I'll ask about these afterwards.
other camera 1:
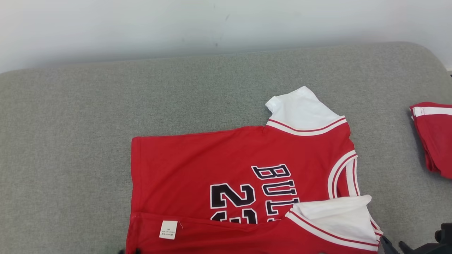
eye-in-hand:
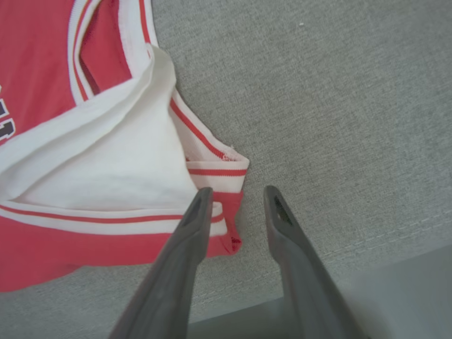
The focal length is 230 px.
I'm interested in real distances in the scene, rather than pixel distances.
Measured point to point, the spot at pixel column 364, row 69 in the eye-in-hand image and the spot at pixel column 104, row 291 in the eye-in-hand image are 8 in apart.
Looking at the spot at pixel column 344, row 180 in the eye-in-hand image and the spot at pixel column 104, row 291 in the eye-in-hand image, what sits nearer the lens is the spot at pixel column 344, row 180 in the eye-in-hand image.
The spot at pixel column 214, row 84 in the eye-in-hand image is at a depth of 5 in.
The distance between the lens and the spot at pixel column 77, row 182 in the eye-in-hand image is 6 in.
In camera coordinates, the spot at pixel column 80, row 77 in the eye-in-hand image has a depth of 6 in.
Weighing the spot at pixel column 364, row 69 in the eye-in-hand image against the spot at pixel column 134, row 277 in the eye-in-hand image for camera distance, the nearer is the spot at pixel column 364, row 69 in the eye-in-hand image.
